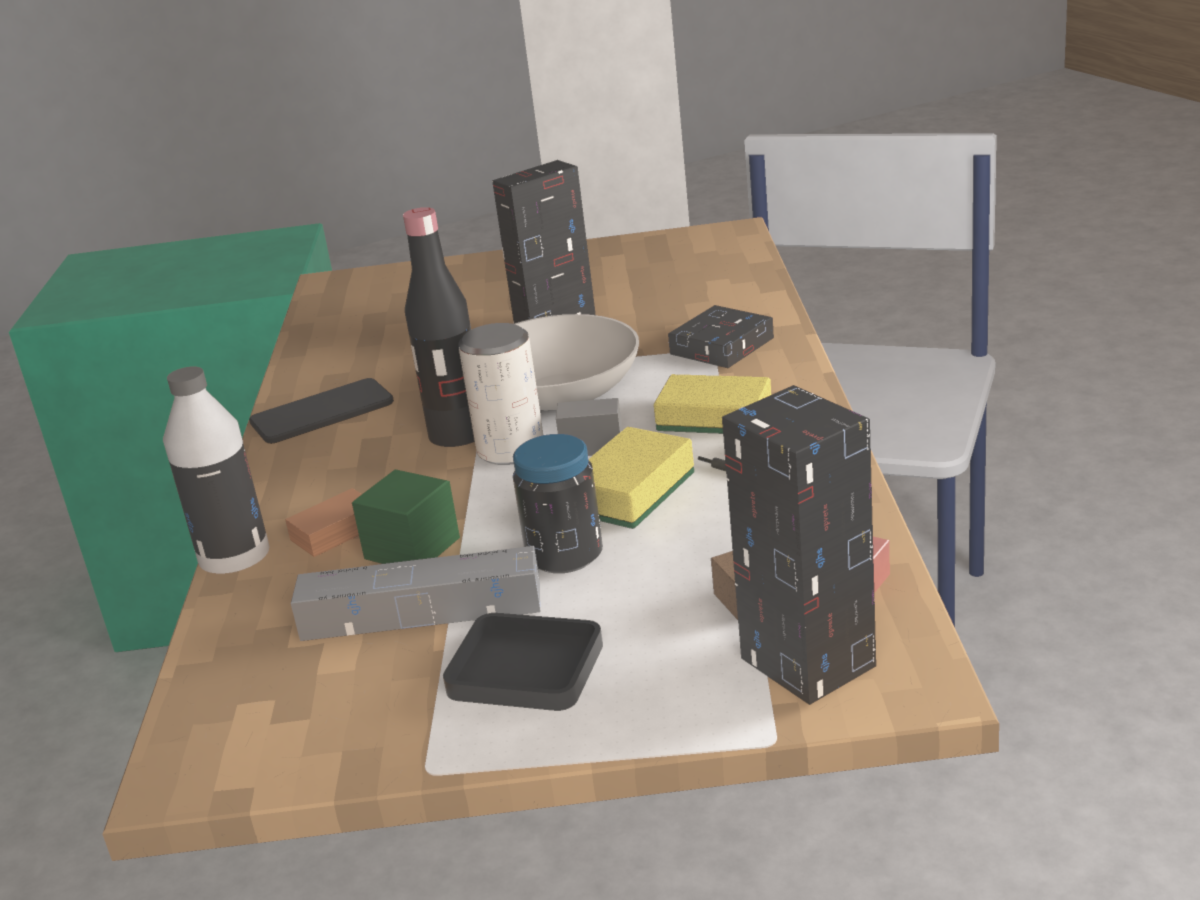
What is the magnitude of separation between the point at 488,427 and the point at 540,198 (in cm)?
30.3

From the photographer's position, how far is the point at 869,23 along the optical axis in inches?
208.30

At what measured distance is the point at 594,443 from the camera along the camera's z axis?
54.03 inches

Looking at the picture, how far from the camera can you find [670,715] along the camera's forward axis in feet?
3.37

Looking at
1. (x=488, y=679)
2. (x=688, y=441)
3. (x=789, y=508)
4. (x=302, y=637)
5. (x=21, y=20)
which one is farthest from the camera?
(x=21, y=20)

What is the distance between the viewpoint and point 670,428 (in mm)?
1402

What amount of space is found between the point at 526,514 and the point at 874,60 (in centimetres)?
456.5

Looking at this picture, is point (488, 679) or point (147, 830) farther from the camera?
point (488, 679)

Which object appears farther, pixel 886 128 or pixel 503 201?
pixel 886 128

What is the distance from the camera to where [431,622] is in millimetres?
1157

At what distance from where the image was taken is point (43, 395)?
258.0 centimetres

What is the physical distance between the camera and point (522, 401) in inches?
53.31

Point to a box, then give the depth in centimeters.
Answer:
[802, 540], 95.6 centimeters

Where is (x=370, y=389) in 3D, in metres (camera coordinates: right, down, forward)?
(-0.245, -0.065, 1.551)

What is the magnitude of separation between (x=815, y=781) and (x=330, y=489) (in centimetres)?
120.5

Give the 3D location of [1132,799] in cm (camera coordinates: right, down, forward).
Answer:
(80.5, 52.8, 219.4)

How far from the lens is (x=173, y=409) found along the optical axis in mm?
1217

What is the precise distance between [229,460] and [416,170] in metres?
3.69
